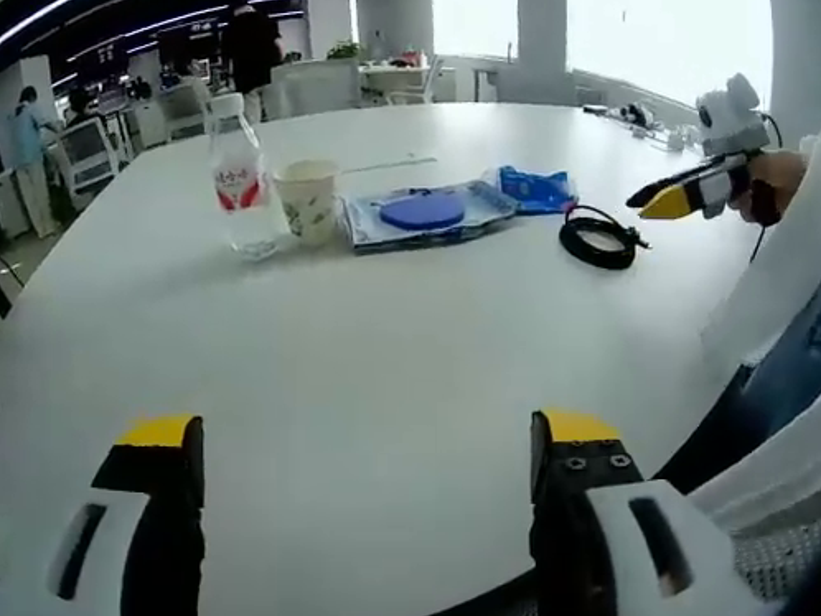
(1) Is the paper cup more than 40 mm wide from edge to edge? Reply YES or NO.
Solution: YES.
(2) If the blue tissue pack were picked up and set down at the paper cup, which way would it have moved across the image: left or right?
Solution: Left.
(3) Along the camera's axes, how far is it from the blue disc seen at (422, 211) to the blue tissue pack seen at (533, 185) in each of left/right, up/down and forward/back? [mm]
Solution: 173 mm to the right, 51 mm up, 39 mm forward.
